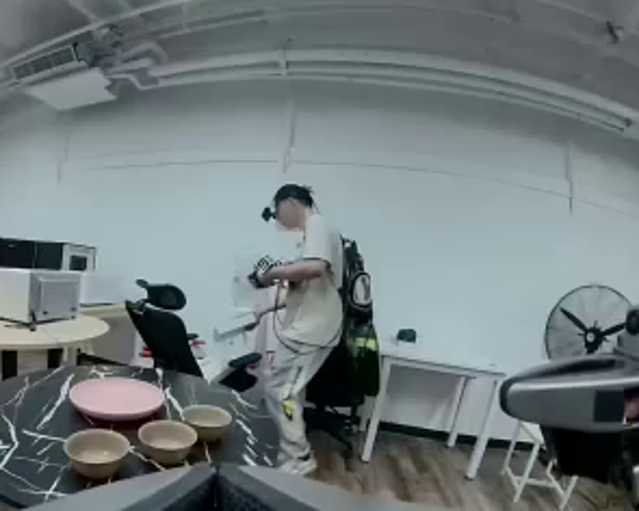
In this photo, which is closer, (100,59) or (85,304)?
(85,304)

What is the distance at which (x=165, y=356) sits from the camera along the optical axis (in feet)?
5.12

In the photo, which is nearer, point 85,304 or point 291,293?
point 291,293

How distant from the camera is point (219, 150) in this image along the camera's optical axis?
9.404ft

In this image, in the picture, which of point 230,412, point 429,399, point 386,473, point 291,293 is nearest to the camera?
point 230,412

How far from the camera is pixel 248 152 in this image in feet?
9.37

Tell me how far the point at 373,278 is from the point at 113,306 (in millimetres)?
2082

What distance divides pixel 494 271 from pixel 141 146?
11.039ft

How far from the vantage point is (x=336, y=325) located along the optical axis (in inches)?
66.54

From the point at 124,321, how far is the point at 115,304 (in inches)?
21.04

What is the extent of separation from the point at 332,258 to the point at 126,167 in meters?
2.46

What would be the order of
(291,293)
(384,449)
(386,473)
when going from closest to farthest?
(291,293), (386,473), (384,449)

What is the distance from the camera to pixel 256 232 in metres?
2.74

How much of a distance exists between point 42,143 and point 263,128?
2.76 m

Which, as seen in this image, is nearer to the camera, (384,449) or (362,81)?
(384,449)

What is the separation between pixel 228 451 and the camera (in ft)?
1.92

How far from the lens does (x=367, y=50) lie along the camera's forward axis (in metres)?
2.30

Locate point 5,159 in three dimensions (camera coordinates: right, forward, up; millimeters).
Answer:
(-3936, 2988, 1505)

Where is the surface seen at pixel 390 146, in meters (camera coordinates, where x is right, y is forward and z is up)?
(0.616, 2.852, 0.912)

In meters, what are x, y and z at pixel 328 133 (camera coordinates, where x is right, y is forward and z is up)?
(0.103, 2.874, 1.050)

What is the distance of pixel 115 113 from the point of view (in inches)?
117.57

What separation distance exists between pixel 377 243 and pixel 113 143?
2.77 metres

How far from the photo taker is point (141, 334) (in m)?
1.59
